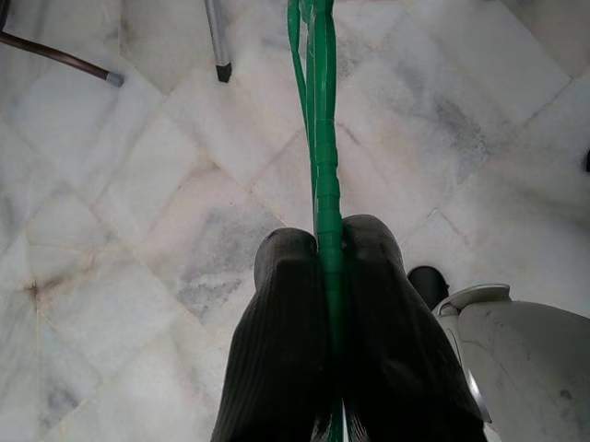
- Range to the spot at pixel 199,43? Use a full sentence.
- The image puts the spot at pixel 199,43 at a depth of 76.4 centimeters.
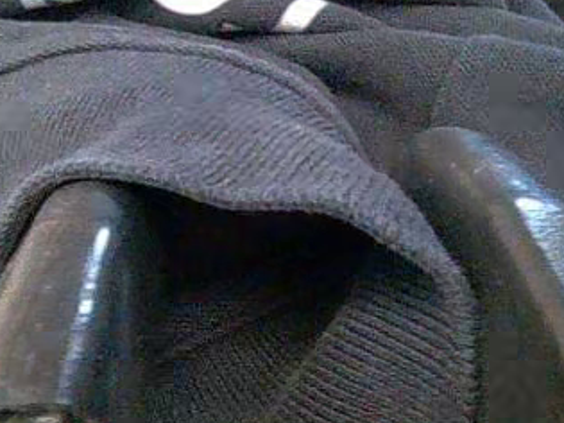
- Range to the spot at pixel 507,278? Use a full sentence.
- The image puts the spot at pixel 507,278 at a depth of 7.1 centimeters.
